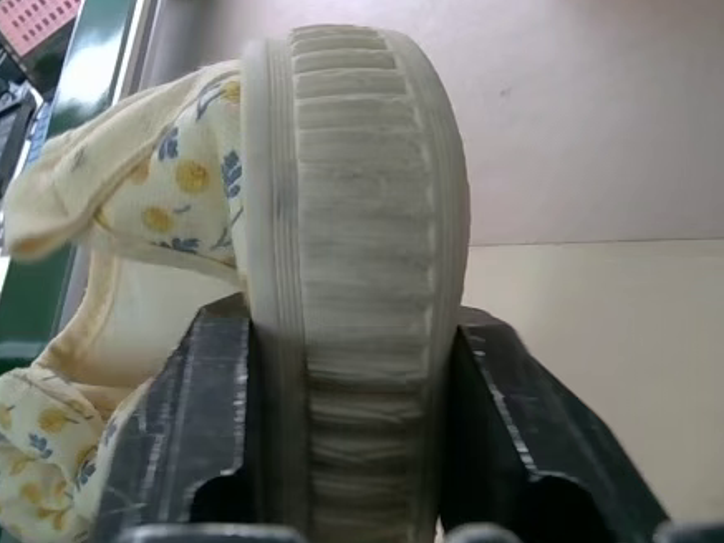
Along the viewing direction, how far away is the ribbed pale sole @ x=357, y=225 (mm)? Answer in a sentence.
Measured from the camera, the ribbed pale sole @ x=357, y=225 is 75mm away.

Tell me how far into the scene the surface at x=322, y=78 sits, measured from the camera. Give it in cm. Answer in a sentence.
The depth of the surface at x=322, y=78 is 8.3cm.

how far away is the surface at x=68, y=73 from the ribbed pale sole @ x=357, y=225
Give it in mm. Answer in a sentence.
Taking depth into account, the ribbed pale sole @ x=357, y=225 and the surface at x=68, y=73 are 393mm apart.

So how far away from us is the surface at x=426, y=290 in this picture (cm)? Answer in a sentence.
The depth of the surface at x=426, y=290 is 7.5cm.

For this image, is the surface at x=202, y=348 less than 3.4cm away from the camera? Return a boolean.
false

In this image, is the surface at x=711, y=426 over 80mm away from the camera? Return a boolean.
true

